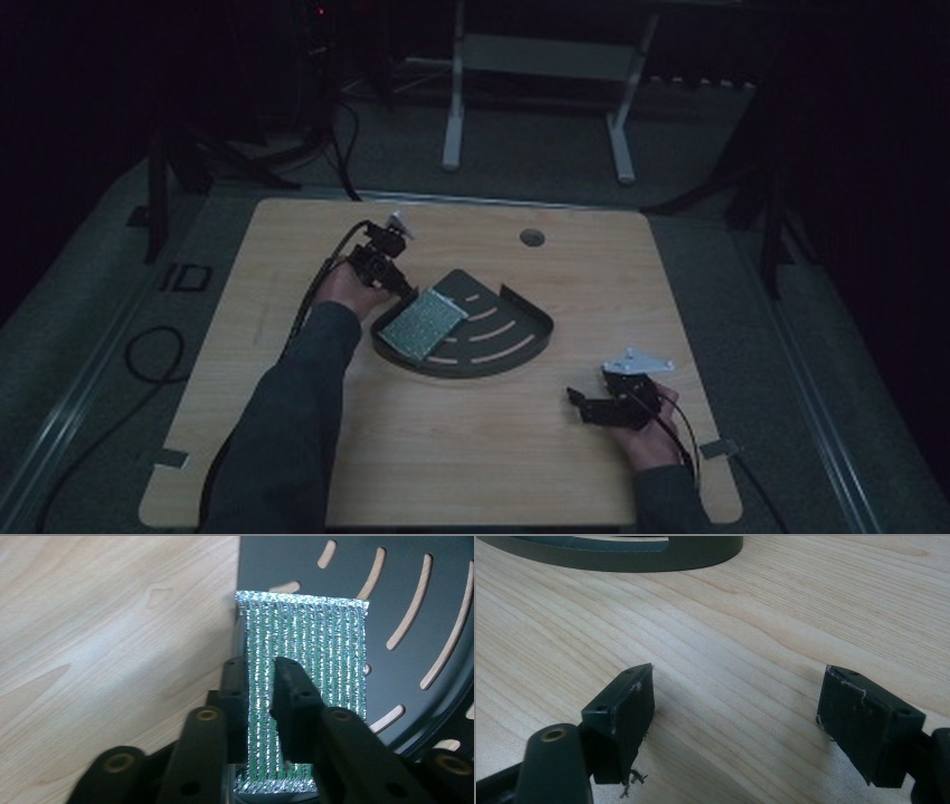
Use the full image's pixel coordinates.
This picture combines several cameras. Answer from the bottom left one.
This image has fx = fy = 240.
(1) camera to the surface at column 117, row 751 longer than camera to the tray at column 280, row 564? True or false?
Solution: false
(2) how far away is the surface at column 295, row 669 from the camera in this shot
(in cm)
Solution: 9.8 cm
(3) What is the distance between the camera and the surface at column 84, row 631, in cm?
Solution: 16.2 cm
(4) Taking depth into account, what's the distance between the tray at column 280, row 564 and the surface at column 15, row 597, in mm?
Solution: 182 mm
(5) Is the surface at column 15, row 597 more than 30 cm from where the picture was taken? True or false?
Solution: false
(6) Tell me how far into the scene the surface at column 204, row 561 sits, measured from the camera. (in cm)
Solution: 17.5 cm
